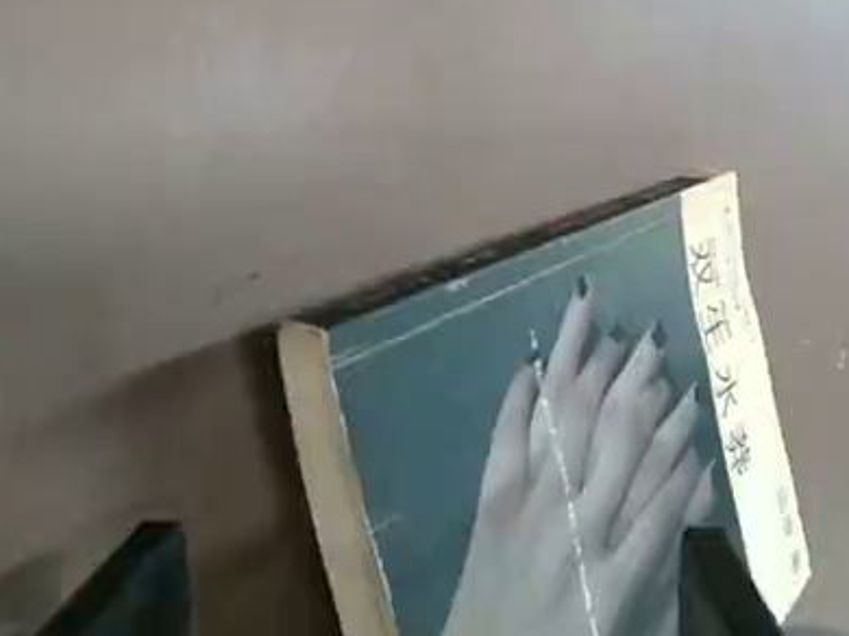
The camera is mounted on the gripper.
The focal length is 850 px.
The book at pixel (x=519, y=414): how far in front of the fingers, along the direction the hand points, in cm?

4.6 centimetres

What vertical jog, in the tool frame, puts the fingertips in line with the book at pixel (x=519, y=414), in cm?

1.0 centimetres up

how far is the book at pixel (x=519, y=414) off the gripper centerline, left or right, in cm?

1.6 centimetres to the right

